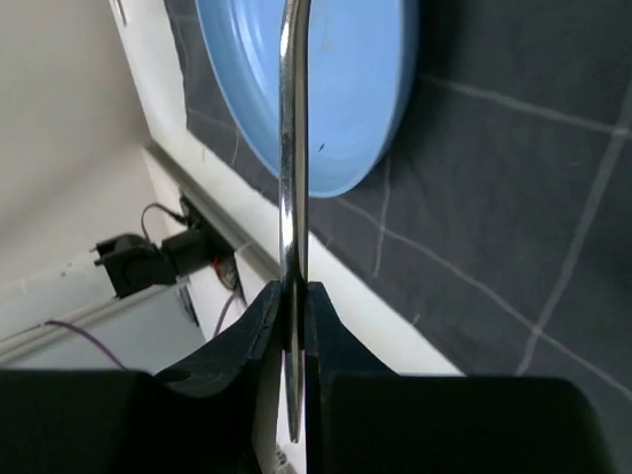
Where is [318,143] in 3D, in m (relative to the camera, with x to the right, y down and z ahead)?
(0.002, -0.059, 0.282)

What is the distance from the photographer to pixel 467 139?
0.18 metres

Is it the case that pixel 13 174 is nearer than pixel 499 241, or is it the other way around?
pixel 499 241

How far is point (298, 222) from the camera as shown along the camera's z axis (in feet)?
0.40

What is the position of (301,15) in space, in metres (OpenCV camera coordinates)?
(-0.003, -0.053, 0.105)

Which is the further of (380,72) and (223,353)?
(380,72)

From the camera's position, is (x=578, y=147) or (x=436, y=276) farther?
(x=436, y=276)

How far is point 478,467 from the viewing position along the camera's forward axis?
29 millimetres

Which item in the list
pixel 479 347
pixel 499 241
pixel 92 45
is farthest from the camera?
pixel 92 45

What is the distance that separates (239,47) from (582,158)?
0.24 metres

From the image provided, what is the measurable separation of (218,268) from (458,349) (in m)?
0.46

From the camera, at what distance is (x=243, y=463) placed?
0.207ft

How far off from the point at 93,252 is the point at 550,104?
1.881ft

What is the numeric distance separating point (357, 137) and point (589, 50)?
122 millimetres

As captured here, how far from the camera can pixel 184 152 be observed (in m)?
0.60

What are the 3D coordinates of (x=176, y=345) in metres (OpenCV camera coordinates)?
(-0.310, 0.241, 1.001)

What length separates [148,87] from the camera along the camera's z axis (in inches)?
24.87

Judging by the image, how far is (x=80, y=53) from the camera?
0.70 metres

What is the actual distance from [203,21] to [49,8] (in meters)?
0.51

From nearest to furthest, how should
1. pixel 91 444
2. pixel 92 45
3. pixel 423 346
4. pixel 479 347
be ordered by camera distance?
pixel 91 444
pixel 479 347
pixel 423 346
pixel 92 45

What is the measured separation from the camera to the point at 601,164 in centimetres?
14.3

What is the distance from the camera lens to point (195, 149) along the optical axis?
1.810 ft

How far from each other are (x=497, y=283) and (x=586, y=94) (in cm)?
9.2
